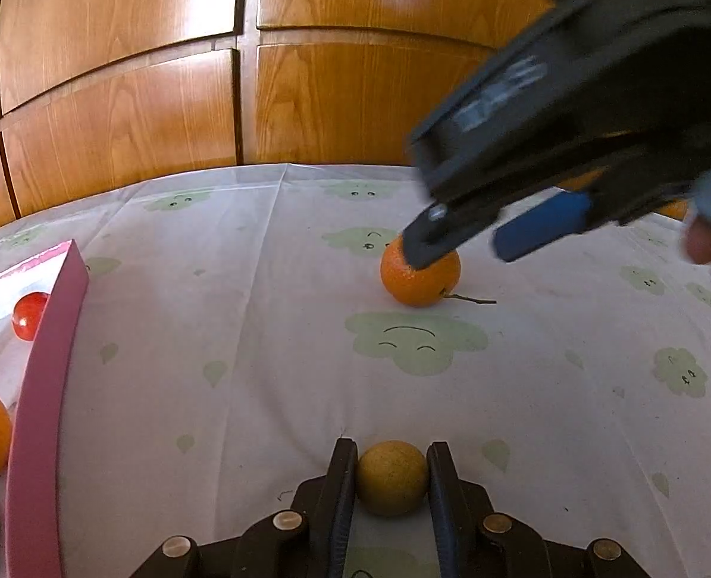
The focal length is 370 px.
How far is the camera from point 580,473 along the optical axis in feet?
0.35

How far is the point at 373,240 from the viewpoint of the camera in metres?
0.25

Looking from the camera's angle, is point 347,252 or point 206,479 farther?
point 347,252

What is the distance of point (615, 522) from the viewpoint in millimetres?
88

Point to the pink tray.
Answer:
(38, 418)

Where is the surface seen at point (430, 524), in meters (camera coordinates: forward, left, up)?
(0.095, -0.023, -0.073)

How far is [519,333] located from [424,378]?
6.5cm

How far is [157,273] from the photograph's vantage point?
0.20 m

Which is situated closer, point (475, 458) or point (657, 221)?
point (475, 458)

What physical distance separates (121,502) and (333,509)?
3.21 inches

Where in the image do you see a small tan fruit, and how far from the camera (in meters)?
[392, 477], 0.094 meters

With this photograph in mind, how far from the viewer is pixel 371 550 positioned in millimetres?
88

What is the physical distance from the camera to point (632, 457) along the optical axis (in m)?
0.11

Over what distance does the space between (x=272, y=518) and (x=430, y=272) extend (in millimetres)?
128

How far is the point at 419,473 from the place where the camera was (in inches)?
3.79

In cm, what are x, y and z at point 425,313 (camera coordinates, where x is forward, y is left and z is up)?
(18.6, -3.6, -1.2)

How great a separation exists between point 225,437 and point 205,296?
0.09 meters

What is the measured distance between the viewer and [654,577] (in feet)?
0.21

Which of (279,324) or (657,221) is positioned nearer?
(279,324)
